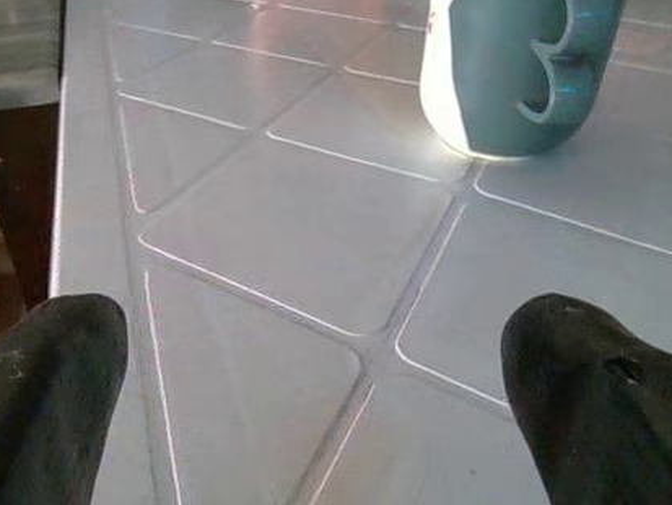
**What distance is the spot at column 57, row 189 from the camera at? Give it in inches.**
10.7 inches

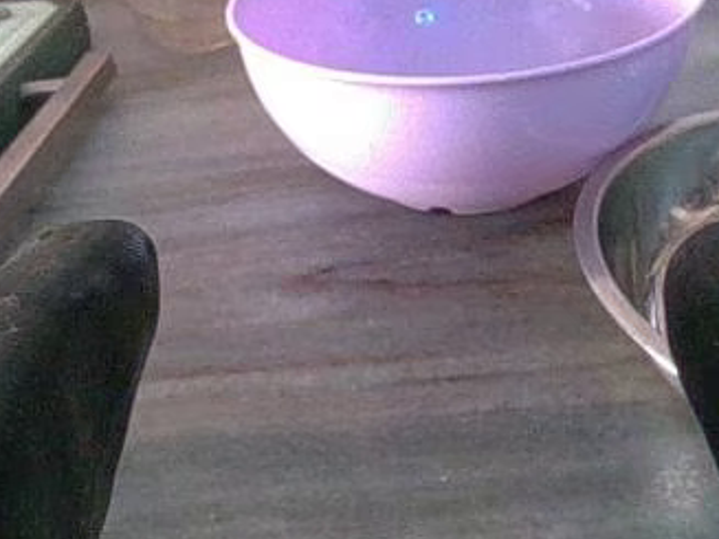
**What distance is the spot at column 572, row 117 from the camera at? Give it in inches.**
8.4 inches

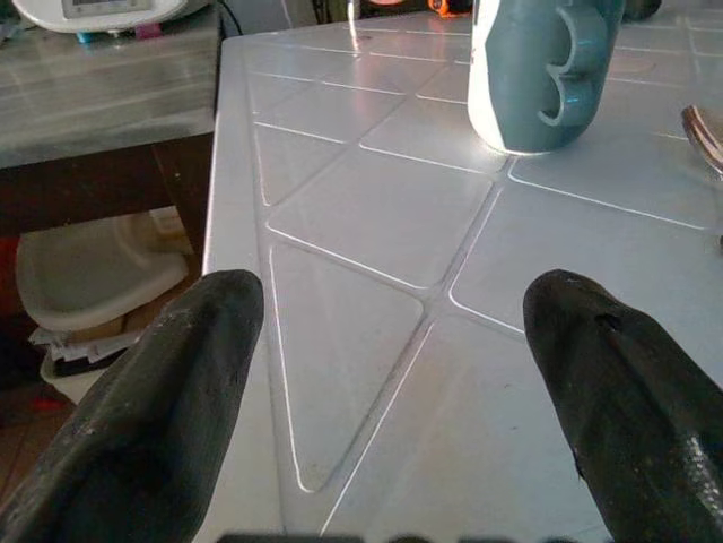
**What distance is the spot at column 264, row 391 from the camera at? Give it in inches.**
6.0 inches

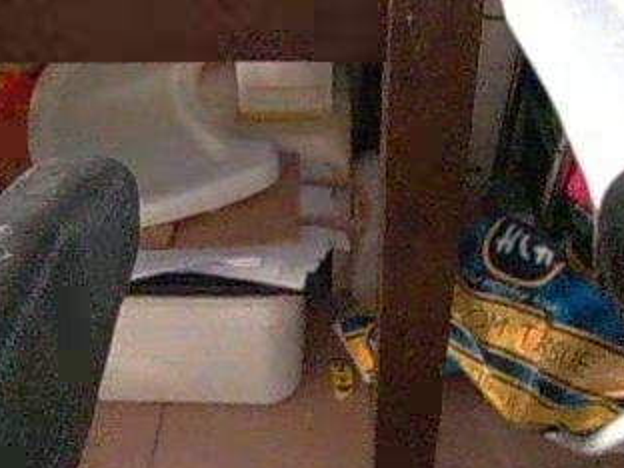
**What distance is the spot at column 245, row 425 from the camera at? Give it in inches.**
42.4 inches

